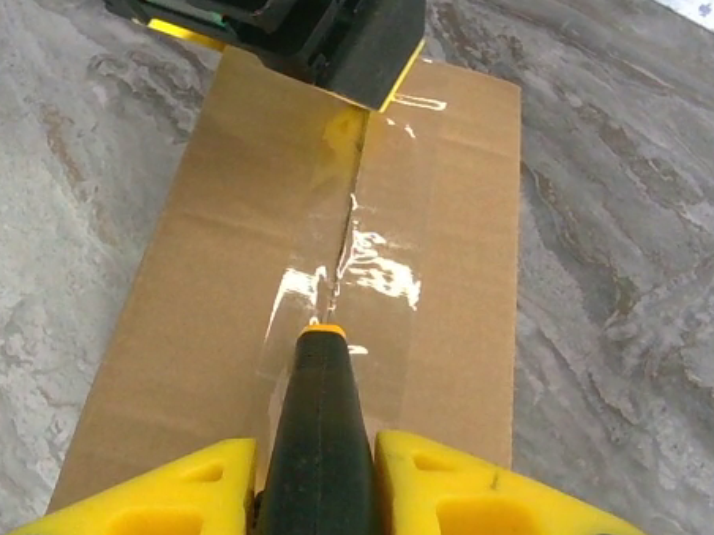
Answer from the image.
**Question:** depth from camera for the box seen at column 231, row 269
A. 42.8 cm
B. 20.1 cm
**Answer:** B. 20.1 cm

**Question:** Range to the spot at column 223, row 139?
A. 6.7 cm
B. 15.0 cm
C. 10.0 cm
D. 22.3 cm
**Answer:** D. 22.3 cm

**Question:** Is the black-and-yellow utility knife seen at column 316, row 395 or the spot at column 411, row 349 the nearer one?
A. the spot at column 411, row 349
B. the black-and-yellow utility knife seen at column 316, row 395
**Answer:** B. the black-and-yellow utility knife seen at column 316, row 395

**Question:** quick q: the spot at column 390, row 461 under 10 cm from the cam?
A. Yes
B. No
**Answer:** A. Yes

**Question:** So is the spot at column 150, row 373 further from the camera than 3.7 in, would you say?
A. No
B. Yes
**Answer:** B. Yes

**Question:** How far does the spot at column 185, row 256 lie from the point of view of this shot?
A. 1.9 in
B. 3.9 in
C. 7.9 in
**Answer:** C. 7.9 in

